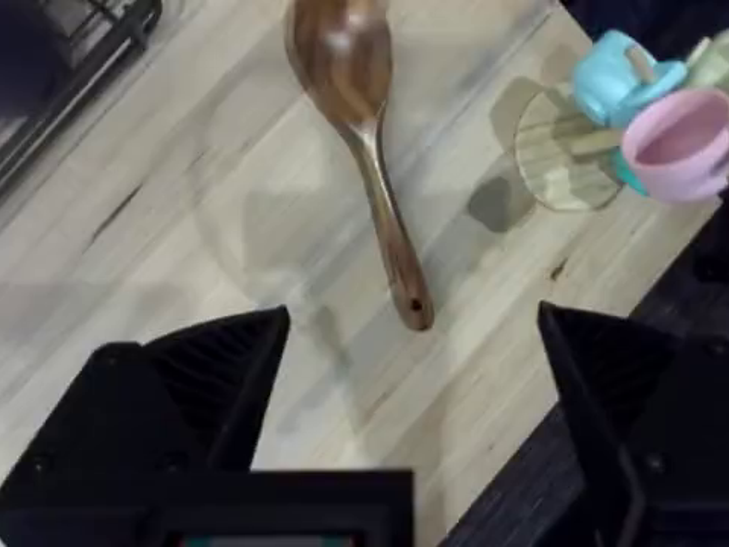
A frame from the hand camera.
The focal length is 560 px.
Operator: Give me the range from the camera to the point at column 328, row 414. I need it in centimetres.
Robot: The point at column 328, row 414 sits about 42.1 cm away.
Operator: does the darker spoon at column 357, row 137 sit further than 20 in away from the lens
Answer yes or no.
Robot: No.
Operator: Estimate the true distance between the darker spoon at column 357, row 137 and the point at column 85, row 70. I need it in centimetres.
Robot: Somewhere around 17.0 cm.
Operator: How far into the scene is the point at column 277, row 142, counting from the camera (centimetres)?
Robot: It's 39.4 cm away.
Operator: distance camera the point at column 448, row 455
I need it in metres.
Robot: The point at column 448, row 455 sits about 0.443 m away.
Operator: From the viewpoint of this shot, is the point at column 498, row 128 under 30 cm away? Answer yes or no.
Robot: No.
